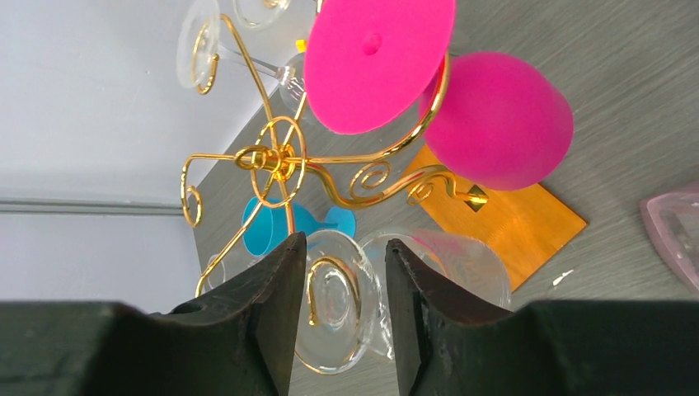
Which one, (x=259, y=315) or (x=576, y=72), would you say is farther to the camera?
(x=576, y=72)

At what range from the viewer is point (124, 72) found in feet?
2.098

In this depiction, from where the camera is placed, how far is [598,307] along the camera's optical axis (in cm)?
3.4

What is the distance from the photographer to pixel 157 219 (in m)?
1.056

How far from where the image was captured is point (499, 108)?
18.9 centimetres

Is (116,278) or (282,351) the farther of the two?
(116,278)

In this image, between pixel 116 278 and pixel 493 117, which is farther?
pixel 116 278

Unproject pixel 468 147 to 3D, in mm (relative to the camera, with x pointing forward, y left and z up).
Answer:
(199, -65, 29)

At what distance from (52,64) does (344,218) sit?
1.793ft

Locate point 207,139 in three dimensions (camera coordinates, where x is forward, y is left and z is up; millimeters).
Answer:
(877, 356, 146)

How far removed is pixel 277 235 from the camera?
485mm

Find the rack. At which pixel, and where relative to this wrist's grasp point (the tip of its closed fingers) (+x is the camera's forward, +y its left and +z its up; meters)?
(276, 157), offset (0.067, 0.042, 0.042)

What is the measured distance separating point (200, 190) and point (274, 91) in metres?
0.399

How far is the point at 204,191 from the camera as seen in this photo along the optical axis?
989 millimetres

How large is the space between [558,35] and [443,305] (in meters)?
0.447

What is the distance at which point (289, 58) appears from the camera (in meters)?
0.733

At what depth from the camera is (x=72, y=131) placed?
71.6cm

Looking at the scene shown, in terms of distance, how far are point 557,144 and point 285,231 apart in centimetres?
35.9
